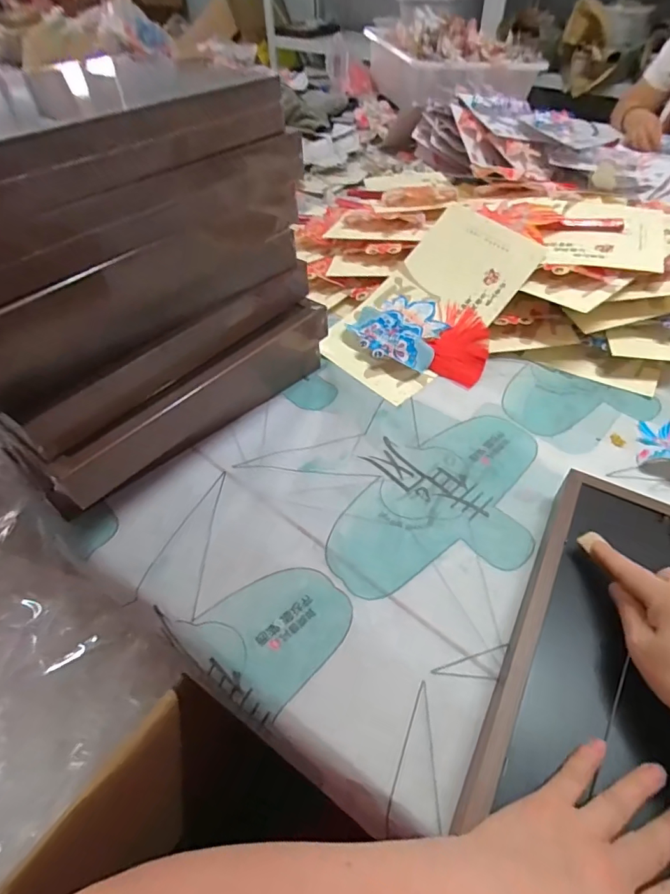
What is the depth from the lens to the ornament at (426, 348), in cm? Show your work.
Edge pixels: (355, 315), (487, 359)
Actual size across the view ~ 19.4 cm
Size in pixels = sqrt((487 - 355)**2 + (359 - 315)**2) = 139 px
Focal length ~ 460 px
Depth = focal length * actual size / size in pixels = 460 * 19.4 / 139 = 64.2 cm
